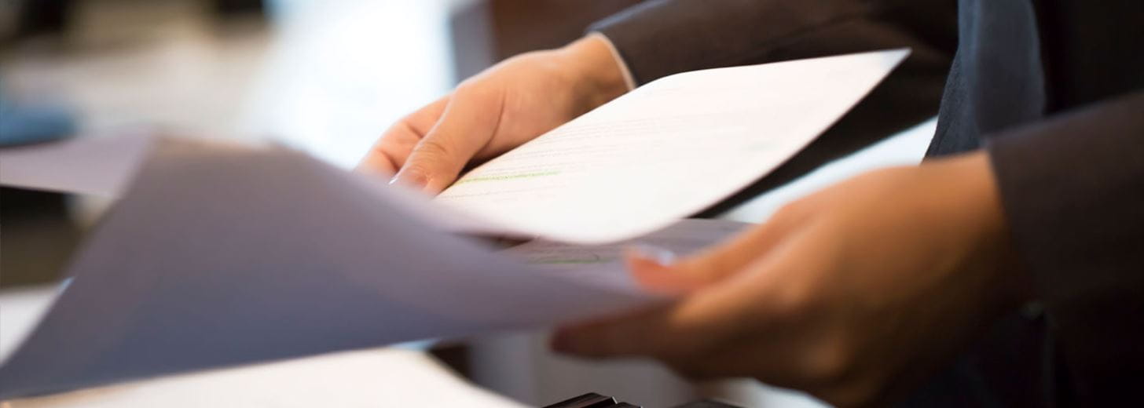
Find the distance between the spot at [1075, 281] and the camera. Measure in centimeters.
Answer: 66.5 cm.
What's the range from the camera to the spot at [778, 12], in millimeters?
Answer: 1140 mm.
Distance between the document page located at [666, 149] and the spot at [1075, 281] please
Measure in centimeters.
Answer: 21.3 cm.
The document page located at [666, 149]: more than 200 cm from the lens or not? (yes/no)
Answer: No.
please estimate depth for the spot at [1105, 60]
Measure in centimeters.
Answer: 77.6 cm.
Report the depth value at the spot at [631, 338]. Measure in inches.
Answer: 24.8 in.
